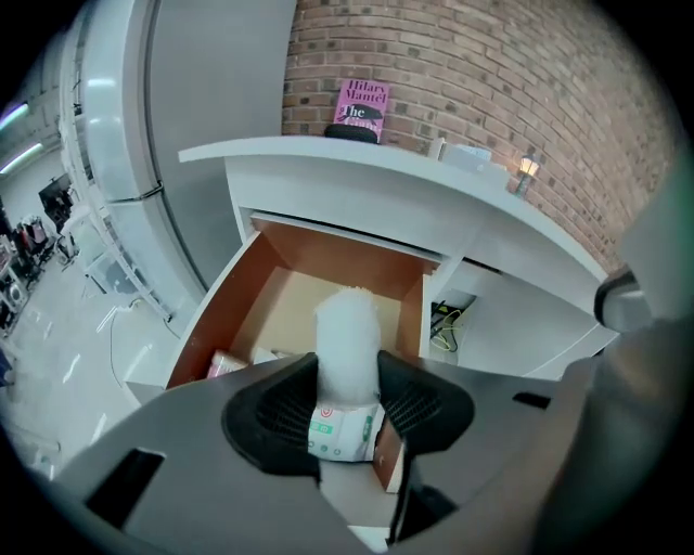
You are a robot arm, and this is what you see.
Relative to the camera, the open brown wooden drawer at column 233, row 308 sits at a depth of 0.231 m.
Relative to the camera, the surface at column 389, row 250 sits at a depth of 0.218 m.
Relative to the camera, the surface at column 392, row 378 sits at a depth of 0.075 m.
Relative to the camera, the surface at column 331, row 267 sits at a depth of 0.288 m.
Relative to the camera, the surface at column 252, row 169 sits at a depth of 0.161 m.
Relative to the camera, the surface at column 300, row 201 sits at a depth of 0.182 m.
